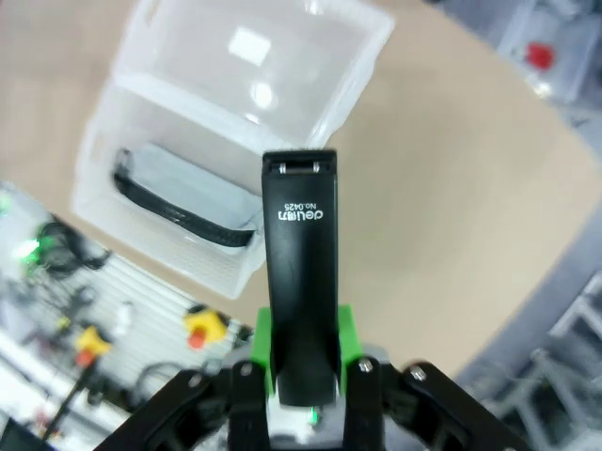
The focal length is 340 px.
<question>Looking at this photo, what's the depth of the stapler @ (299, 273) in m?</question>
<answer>0.118 m</answer>
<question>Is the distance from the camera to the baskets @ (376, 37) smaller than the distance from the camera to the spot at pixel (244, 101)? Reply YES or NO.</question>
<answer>YES</answer>
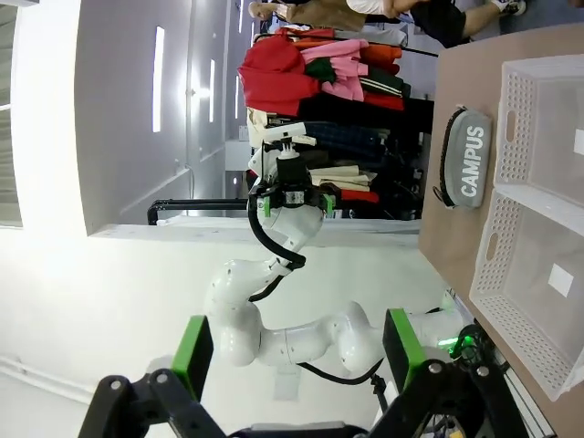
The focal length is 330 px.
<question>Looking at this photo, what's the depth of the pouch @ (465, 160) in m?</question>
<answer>0.619 m</answer>
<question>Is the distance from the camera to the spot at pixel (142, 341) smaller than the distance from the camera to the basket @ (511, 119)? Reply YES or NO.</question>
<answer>NO</answer>
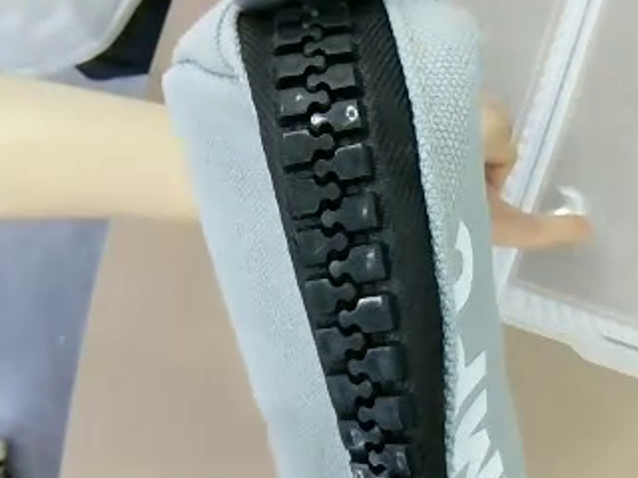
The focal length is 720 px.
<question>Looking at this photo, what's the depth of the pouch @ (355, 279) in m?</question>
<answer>0.110 m</answer>
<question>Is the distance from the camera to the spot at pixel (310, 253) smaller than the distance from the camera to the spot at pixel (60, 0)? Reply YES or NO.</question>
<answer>YES</answer>
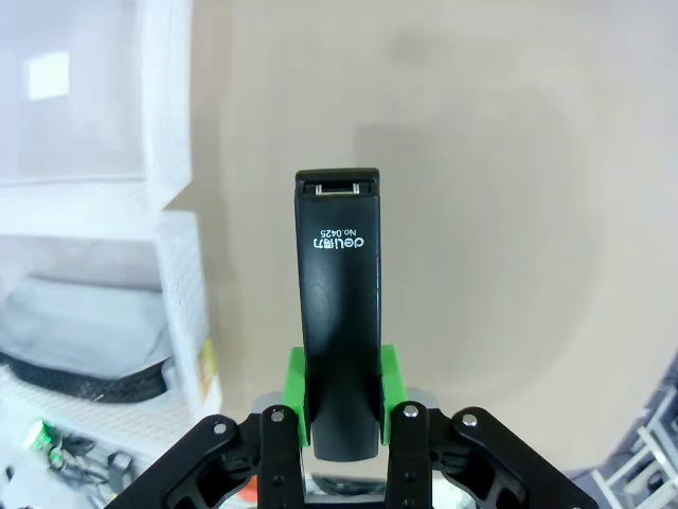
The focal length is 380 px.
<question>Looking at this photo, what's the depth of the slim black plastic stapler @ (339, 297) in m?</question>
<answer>0.117 m</answer>
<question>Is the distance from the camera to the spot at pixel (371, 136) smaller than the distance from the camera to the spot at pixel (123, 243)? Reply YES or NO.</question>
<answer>YES</answer>
